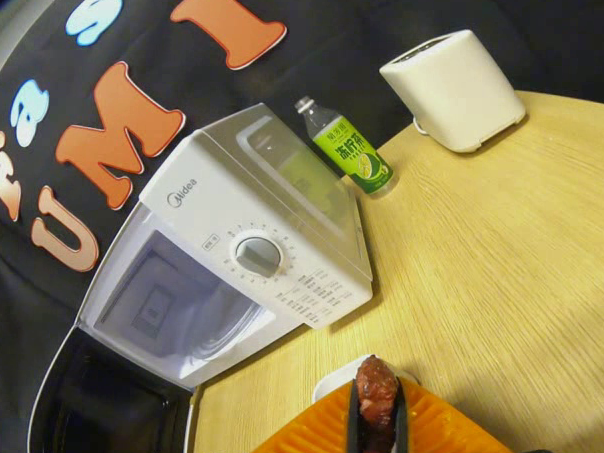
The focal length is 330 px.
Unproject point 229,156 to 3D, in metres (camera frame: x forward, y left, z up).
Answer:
(0.252, 0.061, 0.064)

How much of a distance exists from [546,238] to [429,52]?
260 millimetres

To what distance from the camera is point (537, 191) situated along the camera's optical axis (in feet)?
0.787

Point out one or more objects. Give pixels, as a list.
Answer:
- white dish (330, 387)

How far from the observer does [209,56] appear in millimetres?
644

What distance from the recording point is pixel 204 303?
0.570 metres

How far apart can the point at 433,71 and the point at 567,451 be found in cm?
40.3

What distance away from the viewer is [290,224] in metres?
0.258

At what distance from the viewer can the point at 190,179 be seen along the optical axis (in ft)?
0.782

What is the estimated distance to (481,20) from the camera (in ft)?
1.692

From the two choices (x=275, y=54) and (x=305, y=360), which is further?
(x=275, y=54)

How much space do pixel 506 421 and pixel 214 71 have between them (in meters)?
0.832

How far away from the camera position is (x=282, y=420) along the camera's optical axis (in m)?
0.270

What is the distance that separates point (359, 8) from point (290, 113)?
0.328 m

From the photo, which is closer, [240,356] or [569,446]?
[569,446]

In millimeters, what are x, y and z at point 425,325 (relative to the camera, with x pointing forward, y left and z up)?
(236, -98, -92)

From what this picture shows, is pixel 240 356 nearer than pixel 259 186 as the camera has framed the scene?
No

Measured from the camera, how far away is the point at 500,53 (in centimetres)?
54.8
